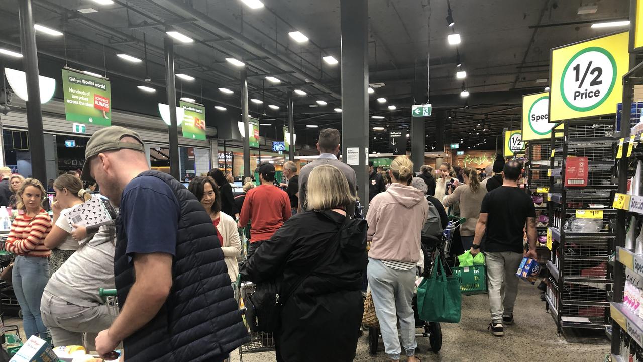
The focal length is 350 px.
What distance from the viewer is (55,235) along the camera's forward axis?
9.64ft

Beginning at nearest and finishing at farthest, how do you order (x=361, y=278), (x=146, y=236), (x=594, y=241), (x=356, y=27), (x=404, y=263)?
1. (x=146, y=236)
2. (x=361, y=278)
3. (x=404, y=263)
4. (x=594, y=241)
5. (x=356, y=27)

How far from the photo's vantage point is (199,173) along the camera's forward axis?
18766 millimetres

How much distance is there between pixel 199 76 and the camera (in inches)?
582

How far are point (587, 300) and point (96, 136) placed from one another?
467 centimetres

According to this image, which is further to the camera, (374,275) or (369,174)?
(369,174)

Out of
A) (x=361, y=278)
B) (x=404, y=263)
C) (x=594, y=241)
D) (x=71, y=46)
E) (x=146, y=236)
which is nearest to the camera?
(x=146, y=236)

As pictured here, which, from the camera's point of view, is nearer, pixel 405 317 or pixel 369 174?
pixel 405 317

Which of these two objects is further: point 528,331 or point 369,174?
point 369,174

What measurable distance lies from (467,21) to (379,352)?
9.18 meters

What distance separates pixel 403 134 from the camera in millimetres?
16047

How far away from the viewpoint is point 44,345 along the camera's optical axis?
155 centimetres

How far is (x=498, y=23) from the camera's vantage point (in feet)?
31.6

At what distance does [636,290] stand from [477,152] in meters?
41.0

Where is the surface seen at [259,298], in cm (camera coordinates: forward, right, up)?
(181, -32, -61)

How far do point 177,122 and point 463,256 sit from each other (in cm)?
876

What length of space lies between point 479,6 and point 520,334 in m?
7.86

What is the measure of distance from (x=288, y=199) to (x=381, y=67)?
10.9 meters

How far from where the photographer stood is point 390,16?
9242 mm

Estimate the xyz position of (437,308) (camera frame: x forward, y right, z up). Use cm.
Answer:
(309, 103, -112)

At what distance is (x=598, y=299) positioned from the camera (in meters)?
3.78

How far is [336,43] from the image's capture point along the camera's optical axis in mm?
11398

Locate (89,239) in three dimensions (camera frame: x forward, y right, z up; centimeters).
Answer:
(228, -151, -38)
